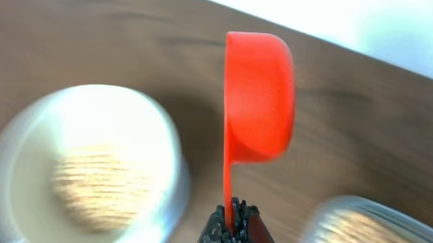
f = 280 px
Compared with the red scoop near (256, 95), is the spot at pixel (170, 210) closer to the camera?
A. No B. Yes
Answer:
A
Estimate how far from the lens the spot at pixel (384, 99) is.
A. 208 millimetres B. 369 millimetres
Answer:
B
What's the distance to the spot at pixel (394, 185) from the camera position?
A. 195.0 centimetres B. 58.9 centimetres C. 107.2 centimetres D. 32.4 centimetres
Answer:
D
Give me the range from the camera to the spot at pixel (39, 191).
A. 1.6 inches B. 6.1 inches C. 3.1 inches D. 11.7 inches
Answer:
D
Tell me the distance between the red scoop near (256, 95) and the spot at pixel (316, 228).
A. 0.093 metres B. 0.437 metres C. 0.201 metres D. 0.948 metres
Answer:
C
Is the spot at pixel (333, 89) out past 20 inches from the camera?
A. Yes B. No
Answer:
B
